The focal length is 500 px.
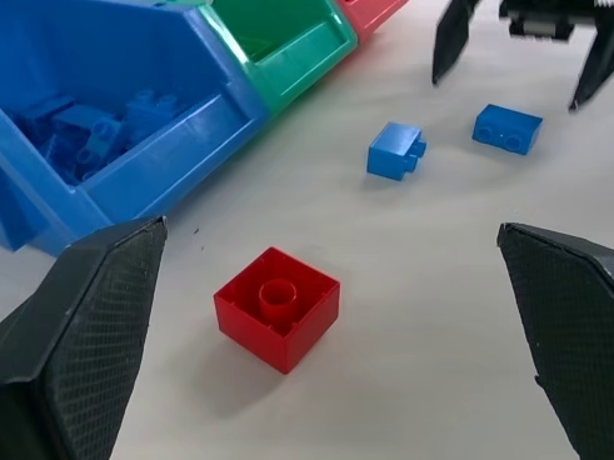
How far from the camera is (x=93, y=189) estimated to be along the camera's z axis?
18.1 cm

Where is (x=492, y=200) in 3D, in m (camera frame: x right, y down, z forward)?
(0.091, -0.015, 0.242)

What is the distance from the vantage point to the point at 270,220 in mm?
235

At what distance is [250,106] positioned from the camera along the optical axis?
9.57 inches

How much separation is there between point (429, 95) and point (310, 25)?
0.095m

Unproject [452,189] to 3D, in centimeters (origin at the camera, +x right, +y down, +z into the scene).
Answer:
(7.3, -2.1, 25.1)

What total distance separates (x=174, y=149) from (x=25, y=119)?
0.417 feet

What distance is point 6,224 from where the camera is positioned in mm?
195

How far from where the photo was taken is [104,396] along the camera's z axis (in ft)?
0.232

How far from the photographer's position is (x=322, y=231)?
0.746 feet

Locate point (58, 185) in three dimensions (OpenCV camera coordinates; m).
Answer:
(-0.090, -0.016, 0.175)

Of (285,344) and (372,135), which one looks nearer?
(285,344)

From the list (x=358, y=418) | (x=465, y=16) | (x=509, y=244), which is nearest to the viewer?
(x=509, y=244)

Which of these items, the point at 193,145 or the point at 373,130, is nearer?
the point at 193,145

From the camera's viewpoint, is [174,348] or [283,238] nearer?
[174,348]

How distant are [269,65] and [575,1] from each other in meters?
0.184

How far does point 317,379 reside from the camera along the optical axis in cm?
16.8

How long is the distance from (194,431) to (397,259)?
105 millimetres

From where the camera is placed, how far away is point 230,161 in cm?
27.3

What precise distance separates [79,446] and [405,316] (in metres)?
0.139

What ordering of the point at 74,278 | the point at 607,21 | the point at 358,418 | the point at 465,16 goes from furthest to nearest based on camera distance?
the point at 465,16, the point at 607,21, the point at 358,418, the point at 74,278

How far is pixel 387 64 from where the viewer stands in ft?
1.208
